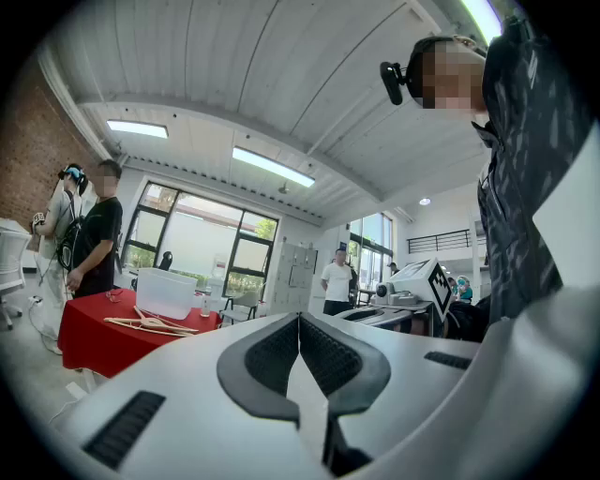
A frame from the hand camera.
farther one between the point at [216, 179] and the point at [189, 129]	the point at [216, 179]
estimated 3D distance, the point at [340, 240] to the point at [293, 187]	1.74 m
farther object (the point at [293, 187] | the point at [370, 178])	the point at [293, 187]
